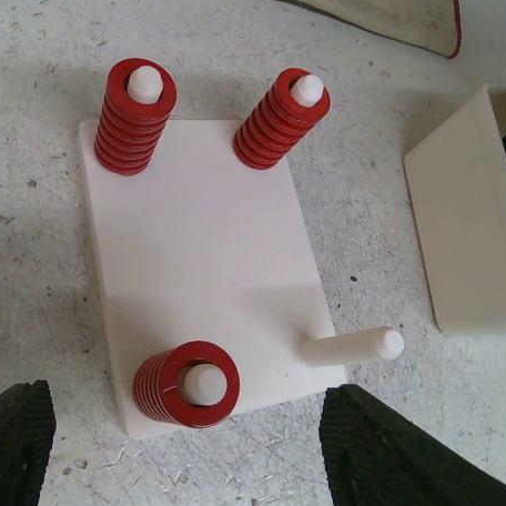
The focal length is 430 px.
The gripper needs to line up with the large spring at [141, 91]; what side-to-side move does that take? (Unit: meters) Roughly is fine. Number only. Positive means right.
-0.02
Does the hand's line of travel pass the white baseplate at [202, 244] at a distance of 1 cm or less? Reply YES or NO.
NO
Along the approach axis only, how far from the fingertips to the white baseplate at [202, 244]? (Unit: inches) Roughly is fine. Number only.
5
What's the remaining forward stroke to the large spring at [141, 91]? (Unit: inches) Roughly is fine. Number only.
5
